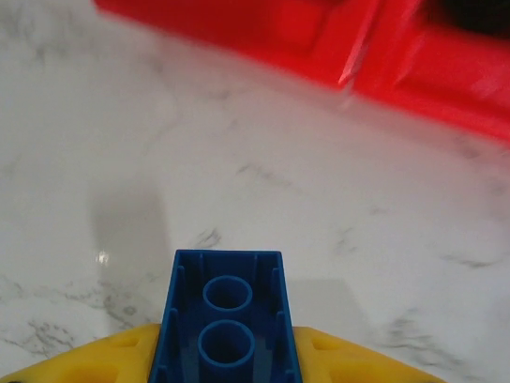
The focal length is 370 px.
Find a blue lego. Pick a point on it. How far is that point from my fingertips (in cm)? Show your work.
Where the fingertips would meet: at (225, 347), depth: about 9.3 cm
Blue lego: at (226, 370), depth: about 8.0 cm
Forward = object depth - fingertip depth = 8.0 - 9.3 = -1.3 cm
Right of the fingertips: about 0.0 cm
Down from the fingertips: about 0.0 cm
Straight-line distance = sqrt(forward^2 + right^2 + down^2) = sqrt((-1.3)^2 + 0.0^2 + 0.0^2) = 1.3 cm
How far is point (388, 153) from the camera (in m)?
0.161
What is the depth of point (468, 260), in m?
0.146
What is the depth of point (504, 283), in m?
0.142
